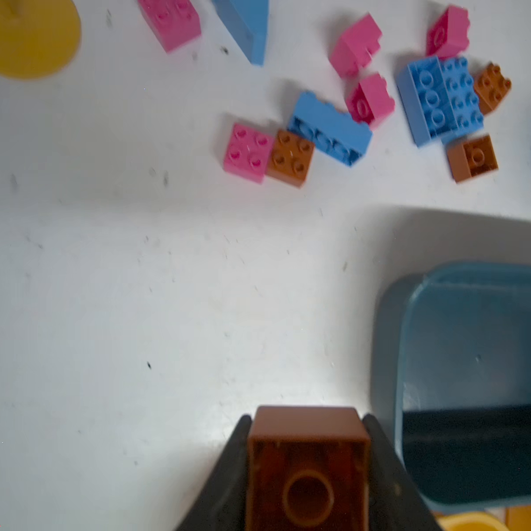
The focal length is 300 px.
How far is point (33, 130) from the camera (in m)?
0.211
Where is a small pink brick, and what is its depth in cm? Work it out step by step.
Pixel: (370, 104)
Endpoints: (356, 87), (387, 117)
Size in pixels = √((387 - 356)² + (117 - 87)²) = 43 px
Real size ≈ 3.7 cm
Distance = focal length × real size / size in pixels = 300 × 3.7 / 43 = 25.8 cm
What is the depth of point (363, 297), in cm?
26.2
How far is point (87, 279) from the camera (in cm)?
21.6
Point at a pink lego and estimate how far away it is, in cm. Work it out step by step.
Pixel: (355, 48)
Endpoints: (343, 31), (370, 62)
Size in pixels = √((370 - 343)² + (62 - 31)²) = 41 px
Real size ≈ 3.1 cm
Distance = focal length × real size / size in pixels = 300 × 3.1 / 41 = 22.7 cm
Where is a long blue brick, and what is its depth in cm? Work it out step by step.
Pixel: (340, 137)
Endpoints: (295, 109), (366, 150)
Size in pixels = √((366 - 295)² + (150 - 109)²) = 82 px
Real size ≈ 6.2 cm
Distance = focal length × real size / size in pixels = 300 × 6.2 / 82 = 22.7 cm
